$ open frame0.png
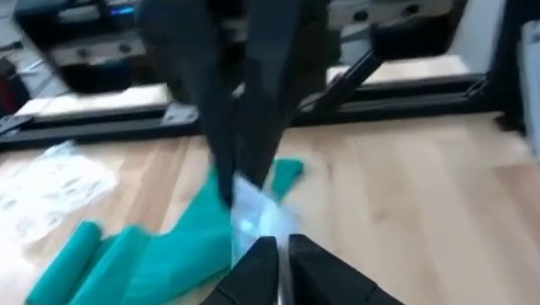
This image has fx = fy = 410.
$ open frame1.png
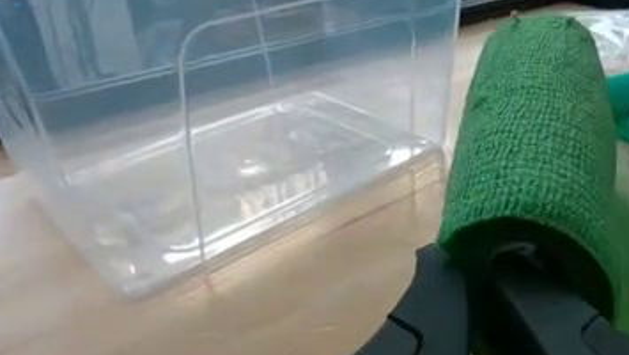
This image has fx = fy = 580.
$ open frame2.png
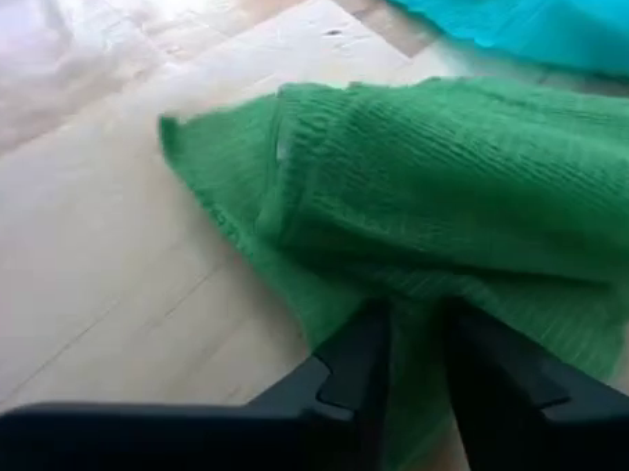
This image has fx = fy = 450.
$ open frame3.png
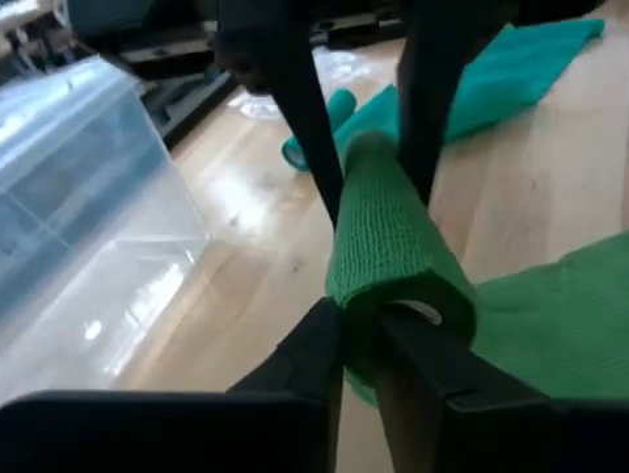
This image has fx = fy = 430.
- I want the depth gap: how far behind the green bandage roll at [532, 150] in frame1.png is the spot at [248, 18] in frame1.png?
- Close to 5.6 inches.
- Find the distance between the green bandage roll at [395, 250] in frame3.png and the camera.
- 3.9 inches from the camera.
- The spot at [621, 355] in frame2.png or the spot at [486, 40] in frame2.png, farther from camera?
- The spot at [486, 40] in frame2.png, it's more distant.
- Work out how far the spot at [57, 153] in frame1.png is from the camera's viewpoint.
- Maybe 9.0 inches.
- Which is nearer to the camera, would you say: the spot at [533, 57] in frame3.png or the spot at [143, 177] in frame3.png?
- The spot at [143, 177] in frame3.png, I think.
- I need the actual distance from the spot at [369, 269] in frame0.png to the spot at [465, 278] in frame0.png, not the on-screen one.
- Just about 3.0 inches.
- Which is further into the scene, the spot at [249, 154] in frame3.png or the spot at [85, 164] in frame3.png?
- The spot at [249, 154] in frame3.png lies farther out.
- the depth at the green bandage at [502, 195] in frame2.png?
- I'd say 3.3 inches.
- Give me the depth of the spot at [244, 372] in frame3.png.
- Roughly 10.1 inches.
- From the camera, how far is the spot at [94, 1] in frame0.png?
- It's roughly 6.6 inches from the lens.
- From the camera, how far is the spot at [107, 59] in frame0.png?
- The depth is 7.3 inches.
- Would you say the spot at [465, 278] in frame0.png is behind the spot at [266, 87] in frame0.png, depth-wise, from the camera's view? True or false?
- true
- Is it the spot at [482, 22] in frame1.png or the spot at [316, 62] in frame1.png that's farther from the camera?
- The spot at [482, 22] in frame1.png lies farther out.
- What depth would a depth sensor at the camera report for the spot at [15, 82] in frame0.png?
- About 96.3 inches from the camera.
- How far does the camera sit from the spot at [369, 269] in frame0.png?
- I'd say 14.5 inches.
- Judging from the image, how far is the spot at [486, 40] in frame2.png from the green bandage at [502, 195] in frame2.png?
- My estimate is 3.7 inches.
